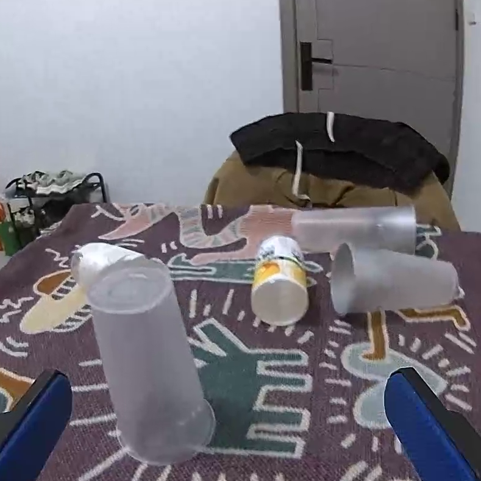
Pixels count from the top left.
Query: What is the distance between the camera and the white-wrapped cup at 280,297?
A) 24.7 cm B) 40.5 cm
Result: B
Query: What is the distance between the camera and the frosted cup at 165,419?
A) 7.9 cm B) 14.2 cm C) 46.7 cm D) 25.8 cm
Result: D
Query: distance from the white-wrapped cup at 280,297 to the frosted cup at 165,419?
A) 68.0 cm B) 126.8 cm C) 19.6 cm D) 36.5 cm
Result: C
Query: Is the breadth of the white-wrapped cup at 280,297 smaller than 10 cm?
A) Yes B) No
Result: A
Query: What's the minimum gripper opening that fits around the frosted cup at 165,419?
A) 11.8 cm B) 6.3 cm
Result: B
